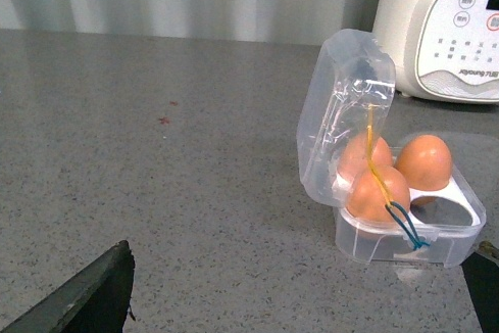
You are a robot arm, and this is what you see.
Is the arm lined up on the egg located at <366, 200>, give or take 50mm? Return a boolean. false
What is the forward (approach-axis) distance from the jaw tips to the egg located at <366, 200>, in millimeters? 136
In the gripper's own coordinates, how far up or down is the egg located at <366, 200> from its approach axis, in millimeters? 76 down
